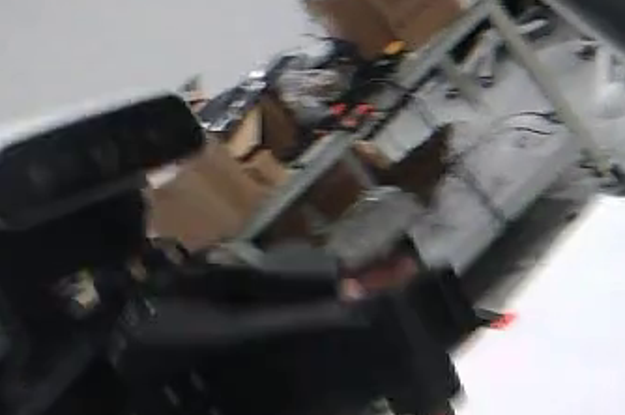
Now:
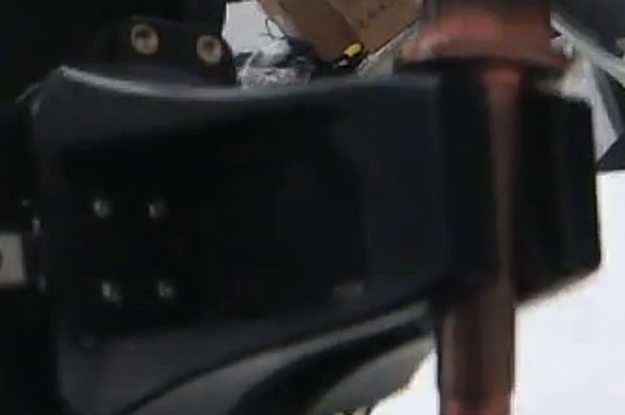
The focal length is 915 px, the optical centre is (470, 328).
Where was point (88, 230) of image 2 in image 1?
moved
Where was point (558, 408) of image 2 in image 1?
out of view
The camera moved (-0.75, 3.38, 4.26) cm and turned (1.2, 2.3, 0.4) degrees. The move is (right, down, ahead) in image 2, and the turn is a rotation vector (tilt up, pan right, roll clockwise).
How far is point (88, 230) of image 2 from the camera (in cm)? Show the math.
In image 1: it moved, so can't triangulate
Depth by eye ≈ 13.4 cm
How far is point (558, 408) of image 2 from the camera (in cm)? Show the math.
In image 1: out of view, so can't triangulate
Depth by eye ≈ 59.2 cm
